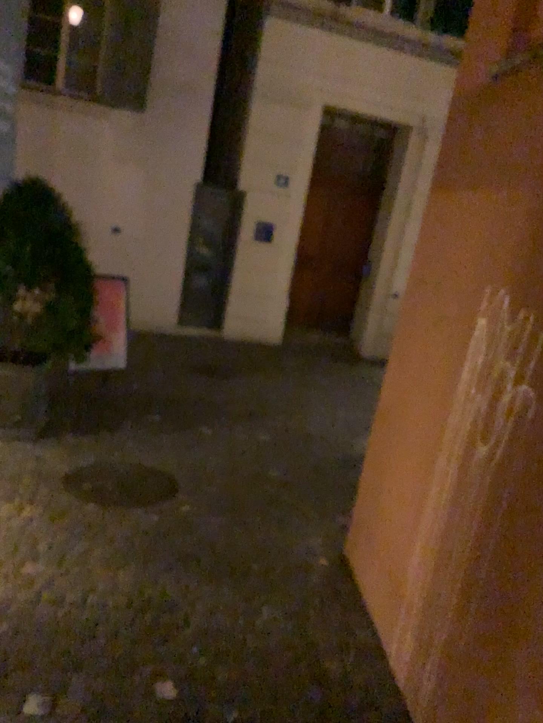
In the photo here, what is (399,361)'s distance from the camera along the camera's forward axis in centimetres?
306

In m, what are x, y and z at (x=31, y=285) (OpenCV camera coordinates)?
(-1.66, -0.47, 4.23)

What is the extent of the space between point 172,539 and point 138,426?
1.74 meters

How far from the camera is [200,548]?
3.35 m

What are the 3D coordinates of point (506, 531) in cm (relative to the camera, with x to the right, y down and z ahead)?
(73, 55, 189)

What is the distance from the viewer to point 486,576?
1965 mm

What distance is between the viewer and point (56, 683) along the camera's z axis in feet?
7.43

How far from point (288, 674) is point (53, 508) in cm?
169

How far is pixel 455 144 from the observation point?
2.78 meters

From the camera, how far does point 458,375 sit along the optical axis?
239 centimetres

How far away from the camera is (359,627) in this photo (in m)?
2.87

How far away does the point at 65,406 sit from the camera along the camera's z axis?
4.81 meters

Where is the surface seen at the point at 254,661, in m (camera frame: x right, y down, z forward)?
(-0.07, 1.29, 2.56)

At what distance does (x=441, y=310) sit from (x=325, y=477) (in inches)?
91.5

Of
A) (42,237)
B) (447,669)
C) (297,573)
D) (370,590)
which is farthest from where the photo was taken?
(42,237)

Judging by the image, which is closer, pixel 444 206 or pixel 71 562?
pixel 444 206

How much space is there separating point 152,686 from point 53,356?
265 centimetres

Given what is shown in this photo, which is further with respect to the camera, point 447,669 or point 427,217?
point 427,217

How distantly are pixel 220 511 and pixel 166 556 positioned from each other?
0.67 m

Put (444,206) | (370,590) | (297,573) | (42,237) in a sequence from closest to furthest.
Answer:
(444,206)
(370,590)
(297,573)
(42,237)

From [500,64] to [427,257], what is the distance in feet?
2.84

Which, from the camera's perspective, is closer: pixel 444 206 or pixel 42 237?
pixel 444 206

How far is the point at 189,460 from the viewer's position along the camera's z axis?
4562mm
